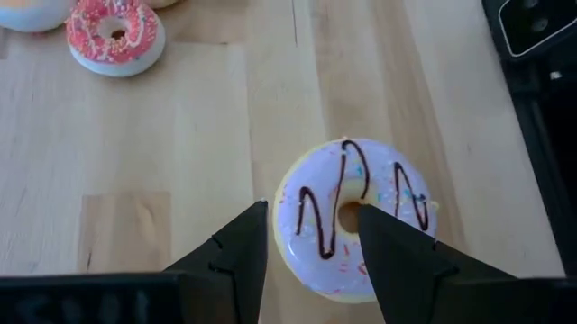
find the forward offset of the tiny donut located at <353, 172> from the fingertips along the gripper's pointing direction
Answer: That'd be 35 mm.
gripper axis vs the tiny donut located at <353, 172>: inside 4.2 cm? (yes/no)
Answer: Yes.
